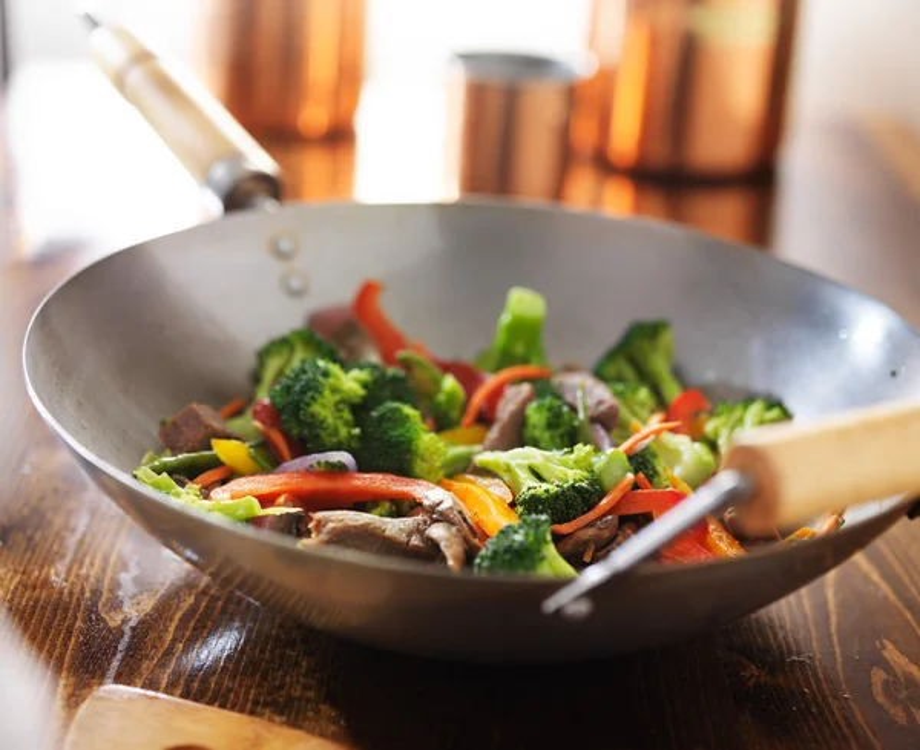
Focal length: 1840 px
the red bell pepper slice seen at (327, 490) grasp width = 0.012 m.
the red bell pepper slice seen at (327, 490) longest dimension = 0.074 m.
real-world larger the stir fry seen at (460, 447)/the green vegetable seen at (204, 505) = The stir fry.
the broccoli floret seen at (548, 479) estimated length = 0.043 m.
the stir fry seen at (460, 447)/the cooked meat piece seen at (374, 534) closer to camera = The cooked meat piece.
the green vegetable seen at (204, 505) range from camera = 0.563 m.
